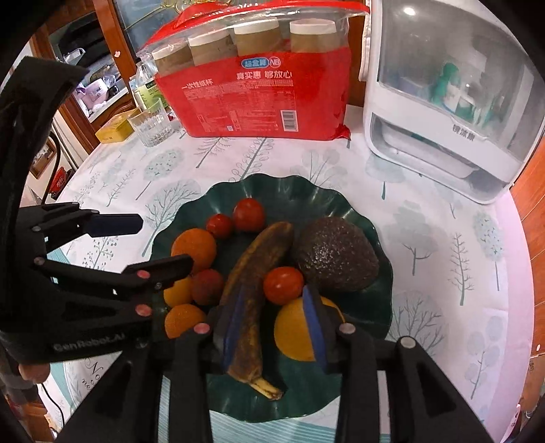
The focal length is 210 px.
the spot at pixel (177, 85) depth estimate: 22cm
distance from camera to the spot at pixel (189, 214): 22cm
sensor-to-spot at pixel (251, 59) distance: 18cm
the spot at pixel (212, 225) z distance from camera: 20cm
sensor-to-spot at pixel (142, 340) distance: 7cm
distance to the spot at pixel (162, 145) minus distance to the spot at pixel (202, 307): 18cm
